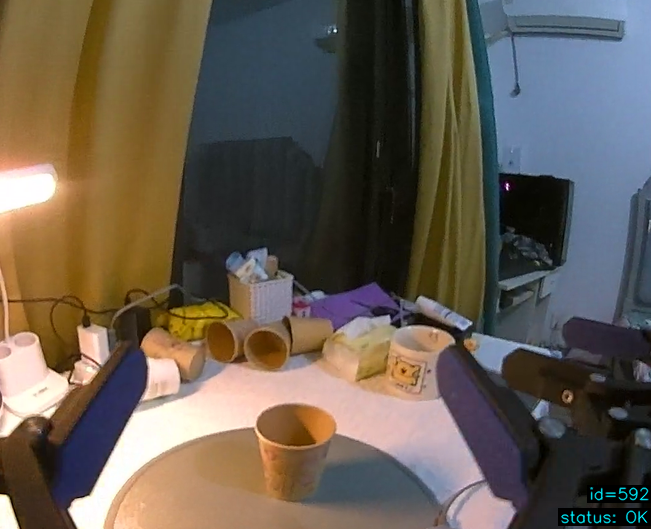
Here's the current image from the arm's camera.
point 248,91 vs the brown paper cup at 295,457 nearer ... the brown paper cup at 295,457
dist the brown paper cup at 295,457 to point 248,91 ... 88.7cm
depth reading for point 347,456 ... 39.8cm
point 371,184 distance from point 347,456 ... 102.2cm
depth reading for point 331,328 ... 66.7cm
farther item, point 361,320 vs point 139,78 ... point 361,320
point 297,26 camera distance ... 102.3cm
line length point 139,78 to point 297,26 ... 77.1cm
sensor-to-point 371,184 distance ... 128.1cm
